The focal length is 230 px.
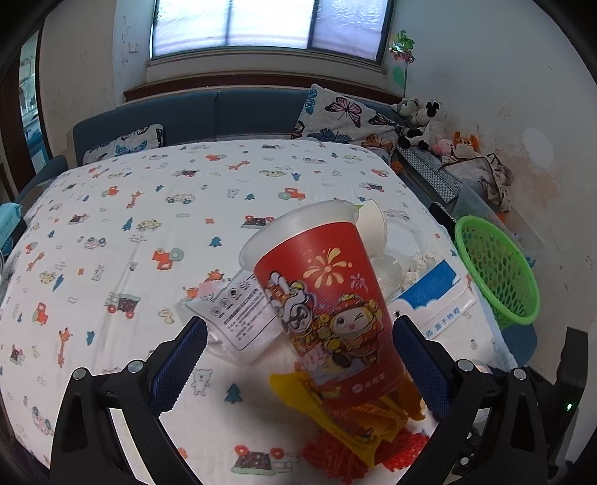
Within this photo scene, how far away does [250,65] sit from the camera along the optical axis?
4.383ft

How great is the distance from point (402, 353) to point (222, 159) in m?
0.476

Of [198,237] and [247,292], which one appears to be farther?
[198,237]

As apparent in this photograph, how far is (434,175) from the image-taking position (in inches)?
38.96

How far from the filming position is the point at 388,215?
37.5 centimetres

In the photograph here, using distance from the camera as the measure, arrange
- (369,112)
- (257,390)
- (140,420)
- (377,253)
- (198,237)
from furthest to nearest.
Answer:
(369,112)
(198,237)
(377,253)
(257,390)
(140,420)

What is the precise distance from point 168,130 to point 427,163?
1.460 meters

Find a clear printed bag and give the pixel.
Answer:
(239, 317)

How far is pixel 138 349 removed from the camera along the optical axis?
0.578 feet

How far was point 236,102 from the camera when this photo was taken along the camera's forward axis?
101.5 cm

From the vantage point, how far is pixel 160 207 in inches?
12.64

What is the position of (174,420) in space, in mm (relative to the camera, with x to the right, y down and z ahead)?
(-108, 146, 140)

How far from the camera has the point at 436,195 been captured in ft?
3.206

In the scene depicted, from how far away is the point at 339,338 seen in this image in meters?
0.114

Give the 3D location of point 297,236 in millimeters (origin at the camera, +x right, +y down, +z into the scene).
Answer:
(0, -10, 125)

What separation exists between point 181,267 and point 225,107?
1.146 meters

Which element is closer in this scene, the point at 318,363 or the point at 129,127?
the point at 318,363

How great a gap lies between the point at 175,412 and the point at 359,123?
1335mm

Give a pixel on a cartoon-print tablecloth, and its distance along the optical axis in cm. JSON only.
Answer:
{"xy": [149, 231], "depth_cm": 28.4}
